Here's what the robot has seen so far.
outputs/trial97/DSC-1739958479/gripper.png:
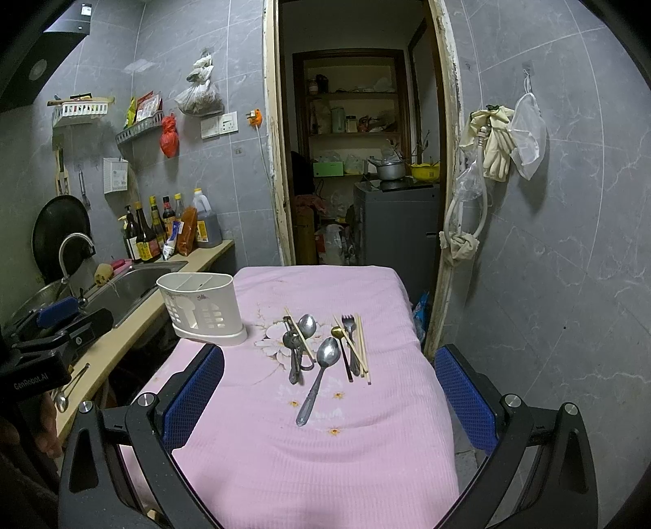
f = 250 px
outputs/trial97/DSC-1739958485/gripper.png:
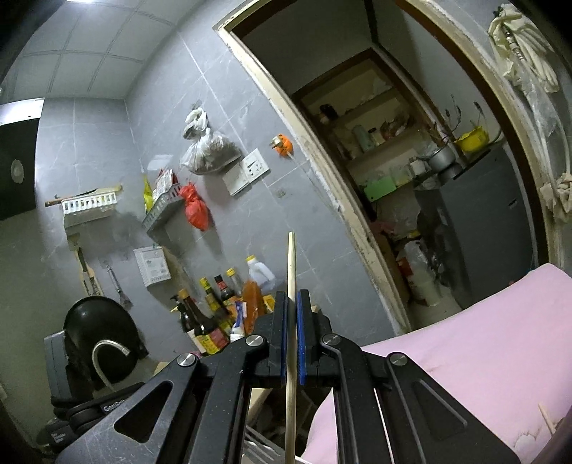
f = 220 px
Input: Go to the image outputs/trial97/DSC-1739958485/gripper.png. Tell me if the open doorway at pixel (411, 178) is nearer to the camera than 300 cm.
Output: Yes.
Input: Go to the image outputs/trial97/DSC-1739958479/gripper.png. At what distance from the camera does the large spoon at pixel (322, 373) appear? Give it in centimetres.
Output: Depth: 38.2 cm.
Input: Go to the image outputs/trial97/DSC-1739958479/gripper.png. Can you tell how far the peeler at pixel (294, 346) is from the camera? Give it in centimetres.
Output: Close to 44.2 cm.
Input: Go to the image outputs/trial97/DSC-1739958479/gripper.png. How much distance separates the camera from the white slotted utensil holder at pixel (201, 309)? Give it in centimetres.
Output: Depth: 41.6 cm.
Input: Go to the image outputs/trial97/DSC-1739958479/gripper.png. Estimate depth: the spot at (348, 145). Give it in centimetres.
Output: 200.4 cm.
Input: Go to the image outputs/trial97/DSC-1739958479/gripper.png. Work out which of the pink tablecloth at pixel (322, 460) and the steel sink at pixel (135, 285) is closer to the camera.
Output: The pink tablecloth is nearer the lens.
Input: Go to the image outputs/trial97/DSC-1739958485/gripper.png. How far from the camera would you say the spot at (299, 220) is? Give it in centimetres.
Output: Somewhere near 67.1 cm.
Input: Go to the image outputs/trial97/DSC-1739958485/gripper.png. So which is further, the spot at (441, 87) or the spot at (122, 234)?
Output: I'd go with the spot at (441, 87).
